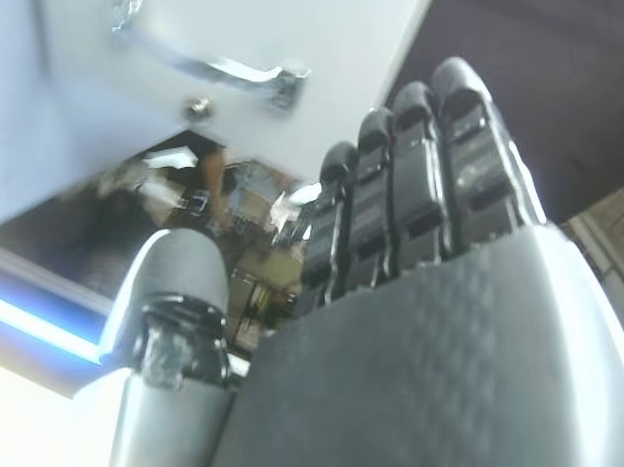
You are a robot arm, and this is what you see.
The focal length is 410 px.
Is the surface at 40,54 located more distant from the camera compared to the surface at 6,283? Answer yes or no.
no
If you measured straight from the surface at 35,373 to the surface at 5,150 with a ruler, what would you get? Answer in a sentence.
The vector from the surface at 35,373 to the surface at 5,150 has a length of 0.34 m.
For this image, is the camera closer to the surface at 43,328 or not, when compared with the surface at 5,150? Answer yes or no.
no
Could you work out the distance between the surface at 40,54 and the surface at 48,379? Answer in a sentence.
From the surface at 40,54 to the surface at 48,379 it is 0.41 m.
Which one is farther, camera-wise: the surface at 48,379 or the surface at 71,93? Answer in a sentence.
Ranking the surface at 48,379 and the surface at 71,93 by depth, the farther comes out as the surface at 48,379.
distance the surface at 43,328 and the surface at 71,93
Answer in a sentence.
The real-world distance between the surface at 43,328 and the surface at 71,93 is approximately 0.36 m.
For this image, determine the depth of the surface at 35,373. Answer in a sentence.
The camera sees the surface at 35,373 at a depth of 0.56 m.
